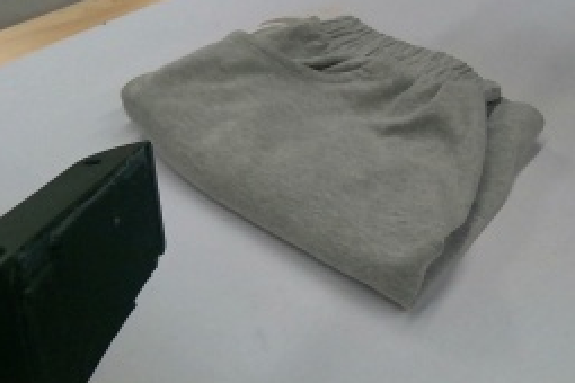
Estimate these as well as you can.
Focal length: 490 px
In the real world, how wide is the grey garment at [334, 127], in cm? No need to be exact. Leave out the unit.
21
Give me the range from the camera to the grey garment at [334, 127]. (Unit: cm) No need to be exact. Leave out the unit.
31
